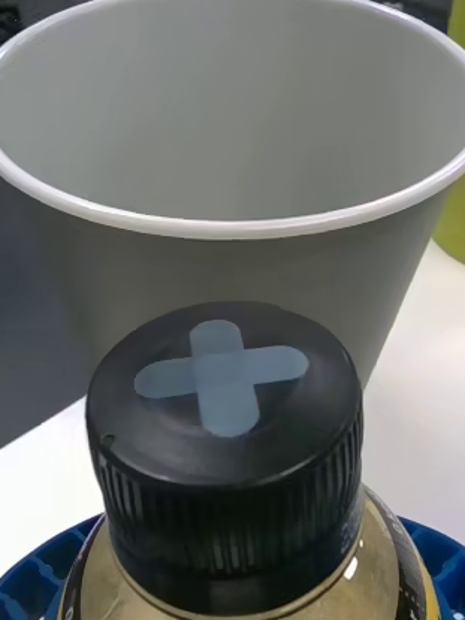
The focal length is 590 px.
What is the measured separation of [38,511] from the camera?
1.162 ft

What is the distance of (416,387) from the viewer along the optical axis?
0.41 m

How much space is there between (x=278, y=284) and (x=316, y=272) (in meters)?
0.01

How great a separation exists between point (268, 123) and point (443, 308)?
0.703 feet

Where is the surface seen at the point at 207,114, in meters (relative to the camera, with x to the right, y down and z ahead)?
(-0.015, -0.116, 0.354)

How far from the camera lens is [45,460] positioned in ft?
1.24

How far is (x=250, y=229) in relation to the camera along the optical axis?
0.566 ft

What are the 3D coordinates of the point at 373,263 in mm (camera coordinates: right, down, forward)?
(50, -16, 207)

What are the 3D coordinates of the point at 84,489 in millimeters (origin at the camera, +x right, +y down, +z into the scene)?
(-92, 112, 364)

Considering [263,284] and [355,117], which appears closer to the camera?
[263,284]

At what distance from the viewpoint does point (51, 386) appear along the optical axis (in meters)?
1.37

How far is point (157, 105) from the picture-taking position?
0.34 meters

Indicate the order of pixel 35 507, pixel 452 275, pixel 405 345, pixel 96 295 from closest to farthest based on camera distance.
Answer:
pixel 96 295 < pixel 35 507 < pixel 405 345 < pixel 452 275

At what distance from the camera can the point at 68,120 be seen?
0.30 m

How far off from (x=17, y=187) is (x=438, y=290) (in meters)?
0.38

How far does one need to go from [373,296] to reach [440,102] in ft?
0.34

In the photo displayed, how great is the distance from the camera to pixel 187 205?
0.39 metres

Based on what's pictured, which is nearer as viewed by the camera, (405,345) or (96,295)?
(96,295)

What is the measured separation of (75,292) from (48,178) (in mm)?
88

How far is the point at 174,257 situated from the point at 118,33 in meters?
0.18

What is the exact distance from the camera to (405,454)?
1.227 feet

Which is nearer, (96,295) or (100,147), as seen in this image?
(96,295)

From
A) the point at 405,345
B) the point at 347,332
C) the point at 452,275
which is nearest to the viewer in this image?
the point at 347,332
